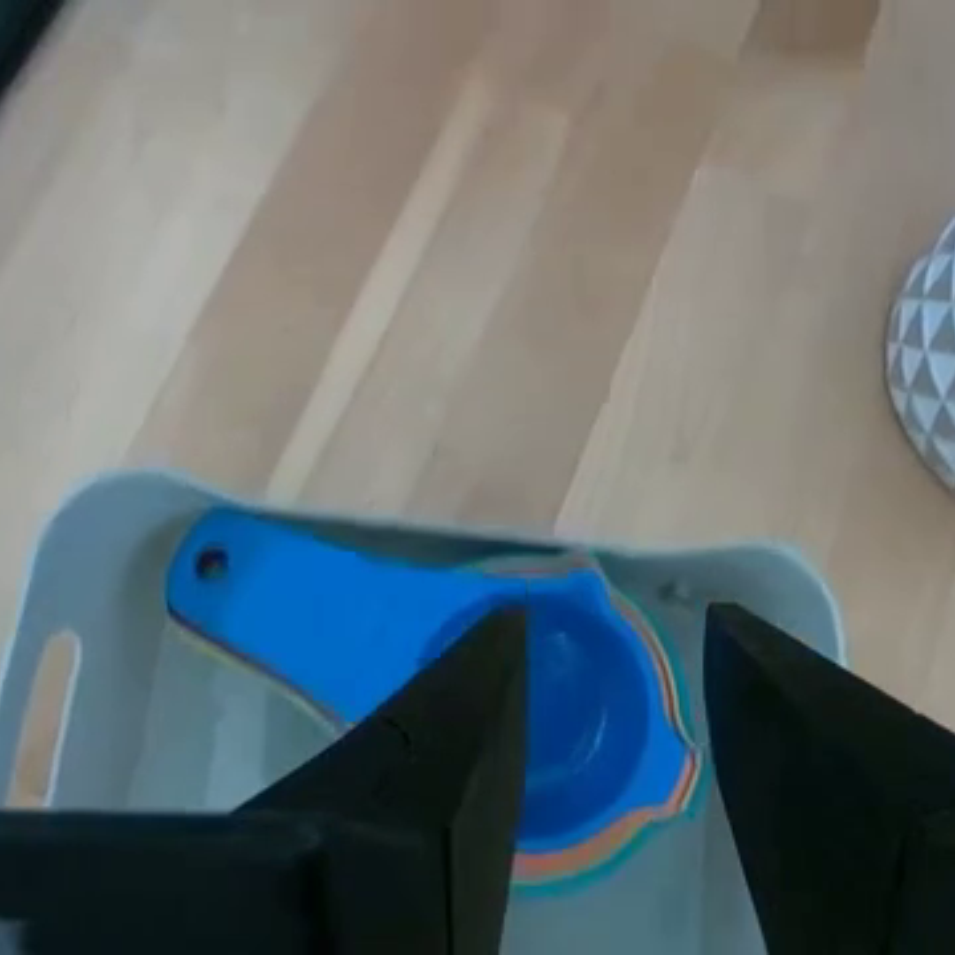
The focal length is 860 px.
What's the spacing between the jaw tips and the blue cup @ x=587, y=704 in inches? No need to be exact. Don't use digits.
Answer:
five inches
